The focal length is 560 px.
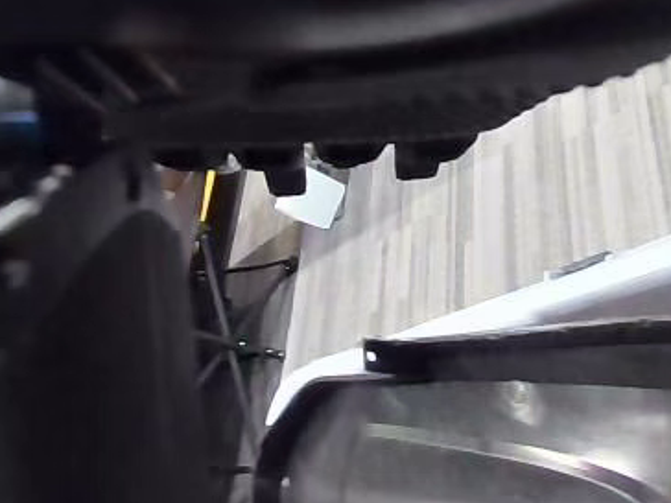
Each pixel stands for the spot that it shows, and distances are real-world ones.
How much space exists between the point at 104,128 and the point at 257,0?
2.3cm

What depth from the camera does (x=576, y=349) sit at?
0.709ft

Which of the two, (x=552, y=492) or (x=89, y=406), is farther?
(x=552, y=492)

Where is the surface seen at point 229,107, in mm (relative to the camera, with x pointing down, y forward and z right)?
(-17, 65, -12)

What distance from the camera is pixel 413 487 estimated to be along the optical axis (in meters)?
0.242

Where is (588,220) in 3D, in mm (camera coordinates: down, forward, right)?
(-49, 981, 410)

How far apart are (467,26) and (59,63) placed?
3.9 centimetres

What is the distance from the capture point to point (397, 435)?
254mm

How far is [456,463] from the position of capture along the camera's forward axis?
0.766ft

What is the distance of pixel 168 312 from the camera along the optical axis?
0.064m

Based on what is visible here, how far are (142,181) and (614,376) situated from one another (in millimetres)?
191

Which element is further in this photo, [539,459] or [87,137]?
[539,459]

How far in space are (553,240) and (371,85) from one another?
1.032 meters

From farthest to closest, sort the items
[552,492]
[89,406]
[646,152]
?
1. [646,152]
2. [552,492]
3. [89,406]

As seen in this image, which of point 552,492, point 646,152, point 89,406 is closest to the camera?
point 89,406

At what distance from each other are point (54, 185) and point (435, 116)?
0.047 metres

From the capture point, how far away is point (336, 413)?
287 mm

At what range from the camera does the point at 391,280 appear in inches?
54.90

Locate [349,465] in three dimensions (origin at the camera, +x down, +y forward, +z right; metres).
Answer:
(0.104, 0.270, 0.007)

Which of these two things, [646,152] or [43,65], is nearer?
[43,65]

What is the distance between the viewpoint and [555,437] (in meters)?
0.215

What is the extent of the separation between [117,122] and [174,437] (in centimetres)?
3.8

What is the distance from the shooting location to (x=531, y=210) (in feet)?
3.573
